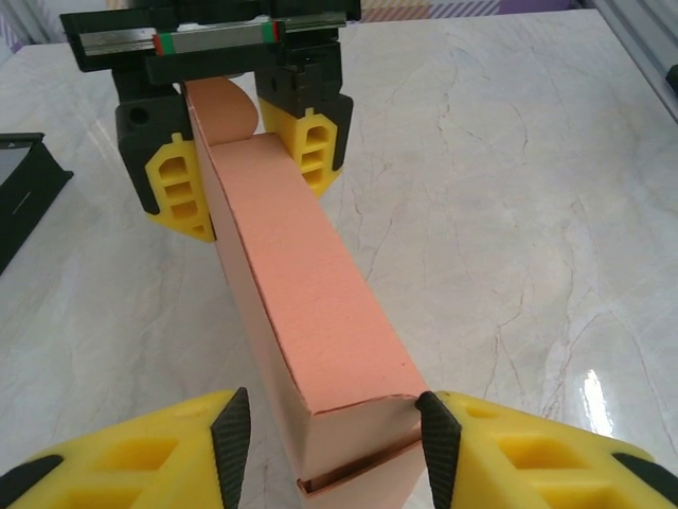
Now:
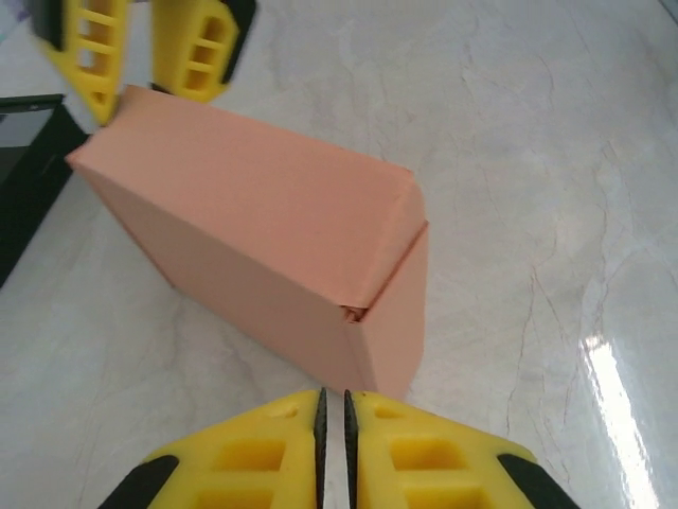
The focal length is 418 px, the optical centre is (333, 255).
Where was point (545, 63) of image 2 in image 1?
[520, 115]
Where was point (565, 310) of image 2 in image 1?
[527, 373]
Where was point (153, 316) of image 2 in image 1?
[113, 365]
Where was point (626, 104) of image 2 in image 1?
[597, 160]
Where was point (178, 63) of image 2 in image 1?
moved
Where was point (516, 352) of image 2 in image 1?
hidden
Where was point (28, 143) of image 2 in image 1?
[1, 182]
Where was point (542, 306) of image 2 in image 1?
[505, 369]
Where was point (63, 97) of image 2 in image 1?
[43, 135]
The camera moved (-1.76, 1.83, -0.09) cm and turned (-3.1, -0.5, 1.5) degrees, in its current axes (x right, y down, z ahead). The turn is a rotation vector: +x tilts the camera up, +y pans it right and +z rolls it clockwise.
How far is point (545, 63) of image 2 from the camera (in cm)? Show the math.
Match in image 1: (520, 115)
Lens distortion: small
Without the rotation = (520, 115) rotated by (3.1, 0.5, -1.5) degrees = (524, 84)
Parallax in x = 524 − 545 = -21 px
Pixels from centre = 524 − 333 = 191 px
Depth = (focal length × move right − pixels from centre × move ahead) ÷ parallax = (418 × (-1.76) − 191 × (-0.09)) ÷ (-21) = (-735.68 − (-17.19)) ÷ (-21) = -718.49 ÷ (-21) = 34.2 cm
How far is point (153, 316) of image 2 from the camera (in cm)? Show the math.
Match in image 1: (113, 365)
Lens distortion: small
Without the rotation = (113, 365) rotated by (3.1, 0.5, -1.5) degrees = (123, 346)
Parallax in x = 123 − 153 = -30 px
Pixels from centre = 123 − 333 = -210 px
Depth = (focal length × move right − pixels from centre × move ahead) ÷ parallax = (418 × (-1.76) − (-210) × (-0.09)) ÷ (-30) = (-735.68 − 18.9) ÷ (-30) = -754.58 ÷ (-30) = 25.2 cm
